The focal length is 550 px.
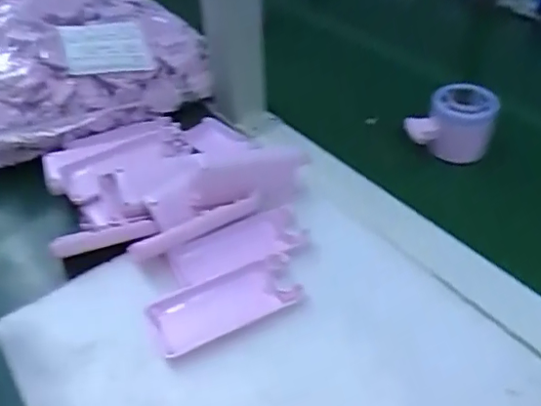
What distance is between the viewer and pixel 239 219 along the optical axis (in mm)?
425

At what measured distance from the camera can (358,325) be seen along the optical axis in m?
0.375

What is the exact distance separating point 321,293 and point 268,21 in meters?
0.750

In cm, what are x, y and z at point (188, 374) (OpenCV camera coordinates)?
(-5.2, 11.0, 34.9)

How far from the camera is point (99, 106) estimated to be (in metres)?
0.514

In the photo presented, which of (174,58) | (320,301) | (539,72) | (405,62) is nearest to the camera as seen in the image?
(320,301)

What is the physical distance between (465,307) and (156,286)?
0.718 feet

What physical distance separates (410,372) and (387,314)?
0.044m

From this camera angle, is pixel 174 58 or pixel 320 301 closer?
pixel 320 301

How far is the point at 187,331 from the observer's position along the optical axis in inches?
14.29

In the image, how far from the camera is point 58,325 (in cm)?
38.3

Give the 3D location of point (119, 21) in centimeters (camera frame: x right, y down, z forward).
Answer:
(-13.8, -16.5, 49.8)

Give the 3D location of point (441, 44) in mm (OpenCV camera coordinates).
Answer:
(433, -401, 1378)

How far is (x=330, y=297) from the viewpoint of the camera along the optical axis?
0.387 meters

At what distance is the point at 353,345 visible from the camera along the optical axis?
36.3 cm

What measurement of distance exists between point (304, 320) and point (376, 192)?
142 mm

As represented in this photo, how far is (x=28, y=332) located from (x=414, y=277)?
28.2 centimetres

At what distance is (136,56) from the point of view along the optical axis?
0.528m

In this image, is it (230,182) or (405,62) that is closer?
(230,182)

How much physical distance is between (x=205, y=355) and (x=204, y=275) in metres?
0.059

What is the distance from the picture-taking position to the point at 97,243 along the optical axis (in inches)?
16.64

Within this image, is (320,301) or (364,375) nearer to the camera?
(364,375)

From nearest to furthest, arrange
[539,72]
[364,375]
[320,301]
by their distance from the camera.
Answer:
1. [364,375]
2. [320,301]
3. [539,72]
